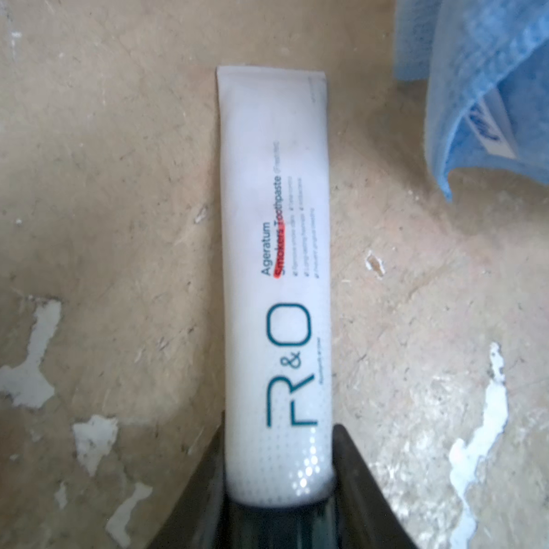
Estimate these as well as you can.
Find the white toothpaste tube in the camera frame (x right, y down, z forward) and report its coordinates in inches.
[-0.2, -2.5, 4.9]
